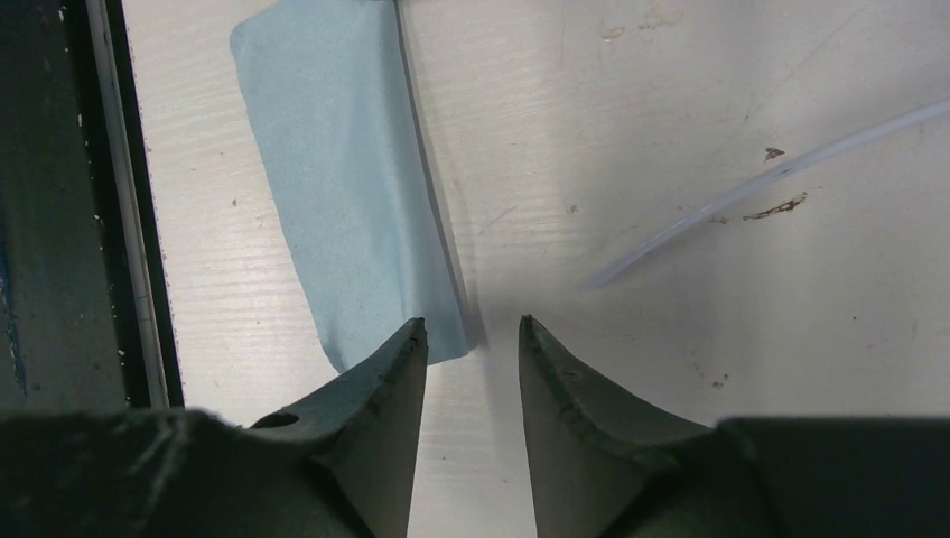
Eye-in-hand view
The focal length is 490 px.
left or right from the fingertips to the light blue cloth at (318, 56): Left
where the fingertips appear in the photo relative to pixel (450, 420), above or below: Above
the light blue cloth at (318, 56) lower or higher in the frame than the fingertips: Higher
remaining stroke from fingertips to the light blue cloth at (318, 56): 9.0 cm
